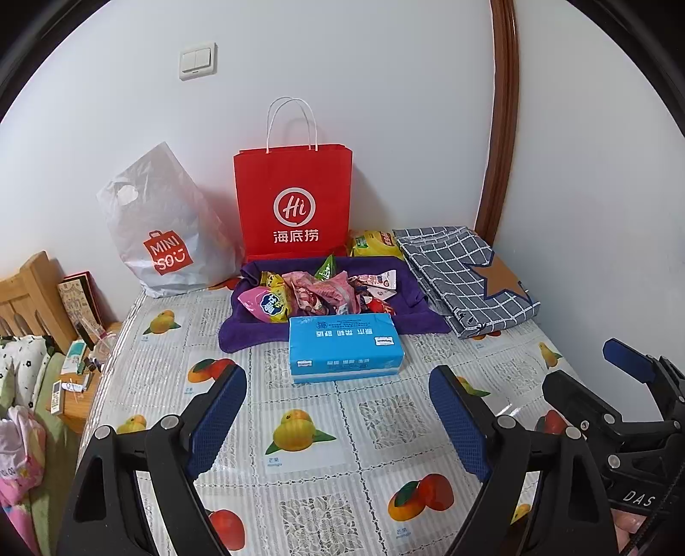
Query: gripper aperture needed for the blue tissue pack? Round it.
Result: 9 cm
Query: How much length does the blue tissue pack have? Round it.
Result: 15 cm
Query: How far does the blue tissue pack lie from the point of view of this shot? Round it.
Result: 34 cm
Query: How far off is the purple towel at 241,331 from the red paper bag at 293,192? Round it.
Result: 28 cm
